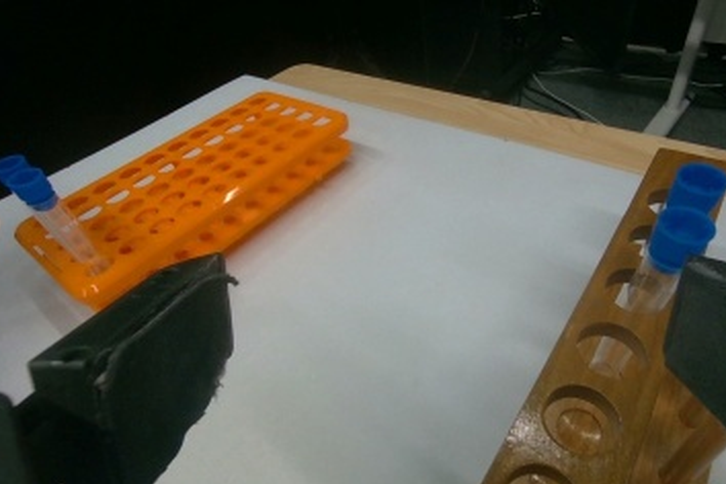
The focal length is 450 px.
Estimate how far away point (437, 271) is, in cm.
30.6
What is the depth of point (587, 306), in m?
0.17
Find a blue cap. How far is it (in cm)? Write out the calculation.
Position in the image: (683, 230)
Edge pixels: (652, 262), (702, 211)
Size in the image = √((702 − 652)² + (262 − 211)²) = 71 px
Physical size ≈ 2.1 cm
Depth = focal length × physical size ÷ size in the image = 450 × 2.1 ÷ 71 = 13.3 cm
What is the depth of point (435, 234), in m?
0.33
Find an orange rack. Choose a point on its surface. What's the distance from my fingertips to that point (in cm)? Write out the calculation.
Where the fingertips would meet: pixel (436, 271), depth ≈ 11.2 cm
Orange rack: pixel (173, 208), depth ≈ 31.8 cm
Ahead = object depth − fingertip depth = 31.8 − 11.2 = 20.6 cm
Right of the fingertips ≈ -17.2 cm
Down from the fingertips ≈ -3.3 cm
Straight-line distance = √(ahead² + right² + down²) = √(20.6² + (-17.2)² + (-3.3)²) = 27.0 cm
